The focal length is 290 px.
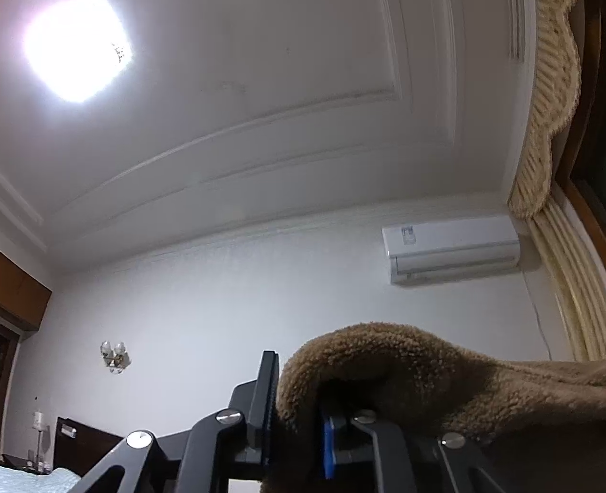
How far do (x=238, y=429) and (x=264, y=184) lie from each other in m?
2.011

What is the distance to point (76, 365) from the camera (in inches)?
72.97

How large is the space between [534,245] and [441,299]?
861 millimetres

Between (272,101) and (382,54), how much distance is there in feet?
2.311

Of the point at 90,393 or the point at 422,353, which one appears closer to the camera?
the point at 422,353

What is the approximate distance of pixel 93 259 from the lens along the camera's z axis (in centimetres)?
254.4

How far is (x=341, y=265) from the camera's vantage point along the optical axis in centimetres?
183.0

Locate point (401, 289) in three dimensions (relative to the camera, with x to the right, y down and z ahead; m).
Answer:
(0.574, 0.241, 1.620)

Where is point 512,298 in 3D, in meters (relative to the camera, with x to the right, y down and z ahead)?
(1.240, 0.258, 1.389)

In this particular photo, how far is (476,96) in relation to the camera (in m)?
1.428

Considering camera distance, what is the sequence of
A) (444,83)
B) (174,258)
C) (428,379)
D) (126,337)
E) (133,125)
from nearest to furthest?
(428,379) → (444,83) → (133,125) → (126,337) → (174,258)

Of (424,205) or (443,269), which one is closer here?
(443,269)

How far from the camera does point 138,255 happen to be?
2465 mm

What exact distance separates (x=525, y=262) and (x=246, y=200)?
1983 millimetres

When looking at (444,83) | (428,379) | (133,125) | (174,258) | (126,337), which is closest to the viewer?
(428,379)

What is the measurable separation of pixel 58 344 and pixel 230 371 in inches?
84.02

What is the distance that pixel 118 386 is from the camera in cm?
164.4

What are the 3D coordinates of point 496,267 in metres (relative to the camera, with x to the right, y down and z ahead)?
(1.186, 0.093, 1.510)

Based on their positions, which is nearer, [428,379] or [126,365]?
[428,379]

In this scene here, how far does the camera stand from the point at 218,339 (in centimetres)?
170.6

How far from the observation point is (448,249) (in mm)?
1512

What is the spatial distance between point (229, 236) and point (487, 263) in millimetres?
1847

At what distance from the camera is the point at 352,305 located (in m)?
1.641
